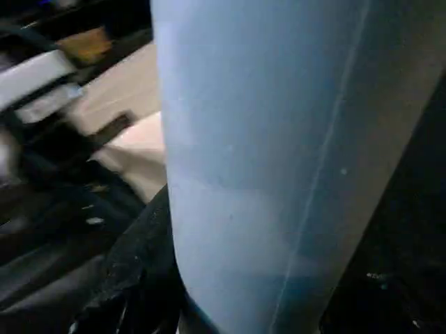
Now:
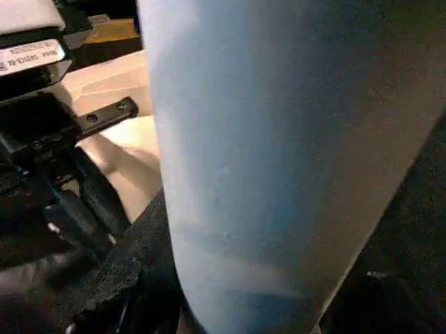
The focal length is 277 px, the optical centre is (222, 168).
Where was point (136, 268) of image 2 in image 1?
on the gripper
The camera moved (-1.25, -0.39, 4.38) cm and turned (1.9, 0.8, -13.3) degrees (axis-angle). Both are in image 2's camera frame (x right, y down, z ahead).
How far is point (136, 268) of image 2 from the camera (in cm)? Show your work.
Match in image 1: it moves with the camera, so can't triangulate
Depth ~ 6.3 cm
